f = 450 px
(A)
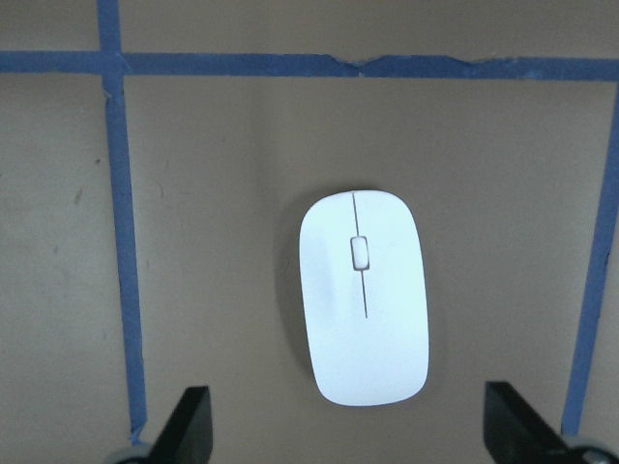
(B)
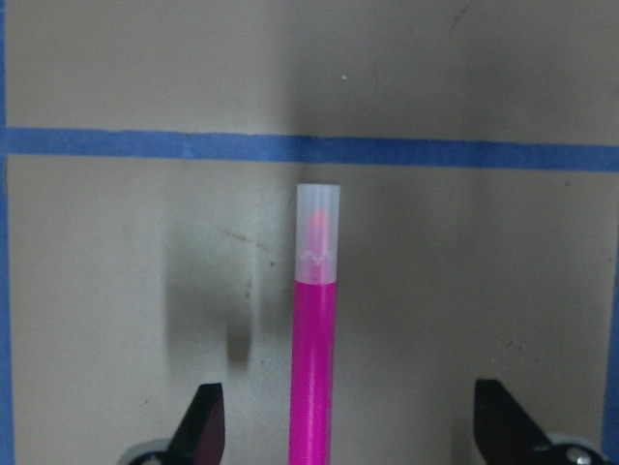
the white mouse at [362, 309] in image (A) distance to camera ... 211 mm
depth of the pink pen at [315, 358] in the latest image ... 169 mm
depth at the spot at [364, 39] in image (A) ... 206 mm
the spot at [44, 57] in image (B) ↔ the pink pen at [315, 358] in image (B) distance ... 149 mm
